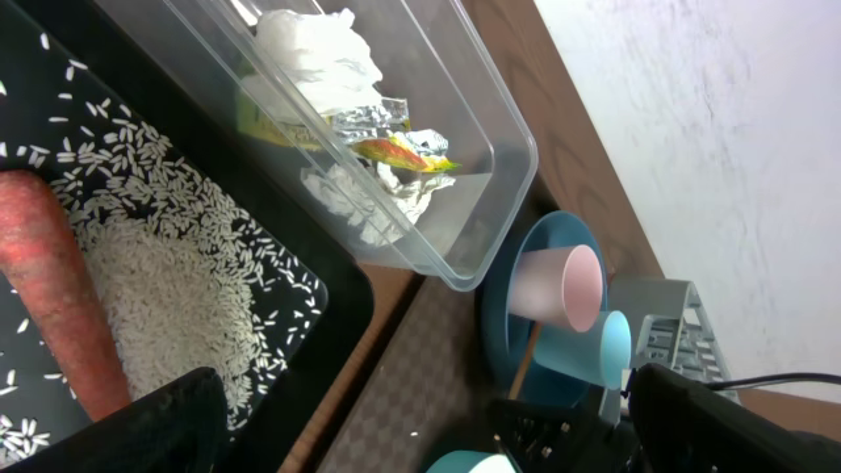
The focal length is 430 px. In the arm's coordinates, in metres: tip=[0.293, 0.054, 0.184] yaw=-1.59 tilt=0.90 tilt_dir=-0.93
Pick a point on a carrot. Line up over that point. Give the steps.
Carrot: pixel (42, 262)
Going straight down, the gripper lands at: (174, 309)
Offset right in the image ≈ -0.056 m
Offset up in the image ≈ 0.026 m
Image right, in the arm's axes = (cos(yaw), sin(yaw)) = (cos(-1.59), sin(-1.59)) = (-0.019, -1.000)
Image up, in the arm's axes = (-sin(yaw), cos(yaw)) = (1.000, -0.019)
Move = offset right · image right + offset up · image up = -0.056 · (-0.019, -1.000) + 0.026 · (1.000, -0.019) = (0.027, 0.056) m
Goal = tip + move = (0.293, 0.054) + (0.027, 0.056) = (0.320, 0.110) m
Length of the move = √(0.027² + 0.056²) = 0.062 m
Lined up before the move (within 0.02 m)? 0.062 ≥ 0.02, so no
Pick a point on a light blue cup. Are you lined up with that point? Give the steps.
Light blue cup: pixel (588, 355)
Going straight down, the gripper lands at: (174, 309)
Offset right in the image ≈ 0.326 m
Offset up in the image ≈ -0.061 m
Image right, in the arm's axes = (cos(yaw), sin(yaw)) = (cos(-1.59), sin(-1.59)) = (-0.019, -1.000)
Image up, in the arm's axes = (-sin(yaw), cos(yaw)) = (1.000, -0.019)
Move = offset right · image right + offset up · image up = 0.326 · (-0.019, -1.000) + (-0.061) · (1.000, -0.019) = (-0.067, -0.325) m
Goal = tip + move = (0.293, 0.054) + (-0.067, -0.325) = (0.226, -0.271) m
Length of the move = √((-0.067)² + (-0.325)²) = 0.332 m
Lined up (within 0.02 m)? 0.332 ≥ 0.02, so no
